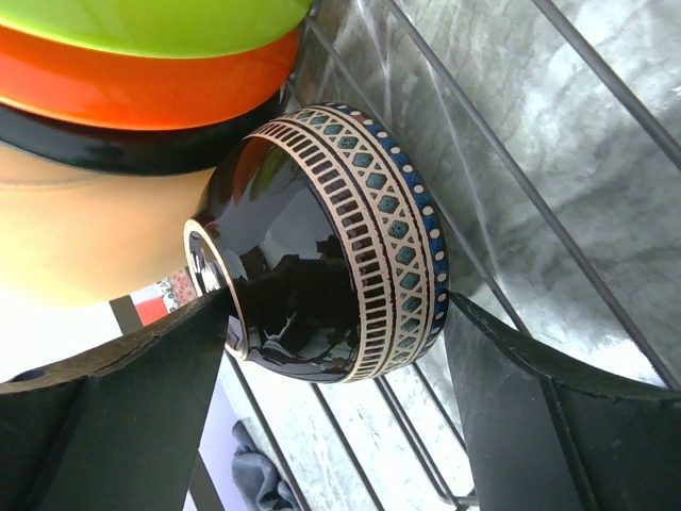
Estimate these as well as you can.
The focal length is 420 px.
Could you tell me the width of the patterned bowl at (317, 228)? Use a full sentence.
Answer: For the patterned bowl at (317, 228), the width is 7.6cm.
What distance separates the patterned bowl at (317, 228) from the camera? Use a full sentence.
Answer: The z-distance from the camera to the patterned bowl at (317, 228) is 12.4cm.
